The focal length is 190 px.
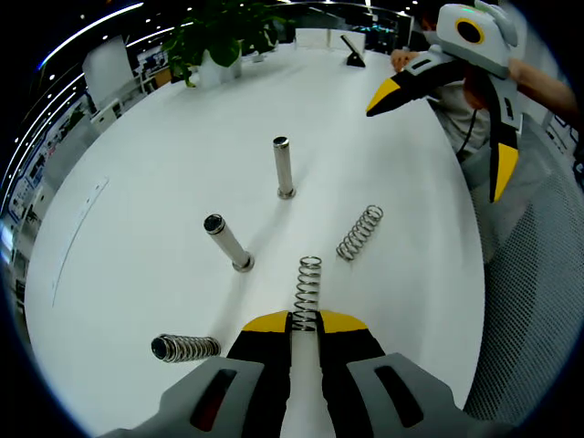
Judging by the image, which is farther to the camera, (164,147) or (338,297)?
(164,147)

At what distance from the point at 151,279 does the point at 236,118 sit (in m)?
0.27

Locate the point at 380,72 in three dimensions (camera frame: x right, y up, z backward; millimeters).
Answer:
(288, 535, -497)

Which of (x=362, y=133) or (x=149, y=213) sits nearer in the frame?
(x=149, y=213)

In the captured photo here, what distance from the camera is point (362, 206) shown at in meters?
0.17

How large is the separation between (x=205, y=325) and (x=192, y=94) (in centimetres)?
58.7

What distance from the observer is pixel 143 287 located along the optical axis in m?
0.13

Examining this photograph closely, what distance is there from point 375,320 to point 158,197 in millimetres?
259

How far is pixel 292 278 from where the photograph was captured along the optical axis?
5.48 inches

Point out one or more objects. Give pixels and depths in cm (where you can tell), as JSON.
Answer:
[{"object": "grey coiled wire springs", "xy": [359, 233]}, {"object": "slim silver metal pins", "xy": [284, 166], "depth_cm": 15.0}]

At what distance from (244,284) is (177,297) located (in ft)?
0.20

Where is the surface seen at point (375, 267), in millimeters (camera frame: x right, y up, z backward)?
(59, -36, -141)

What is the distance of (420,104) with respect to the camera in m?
0.34

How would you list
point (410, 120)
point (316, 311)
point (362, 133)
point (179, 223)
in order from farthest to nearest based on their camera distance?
point (410, 120) → point (362, 133) → point (179, 223) → point (316, 311)

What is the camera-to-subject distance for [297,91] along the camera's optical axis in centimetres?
33.6

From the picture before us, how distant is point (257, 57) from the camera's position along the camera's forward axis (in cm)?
58.1

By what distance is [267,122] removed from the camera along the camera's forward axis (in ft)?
0.86

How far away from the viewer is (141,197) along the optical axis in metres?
0.19
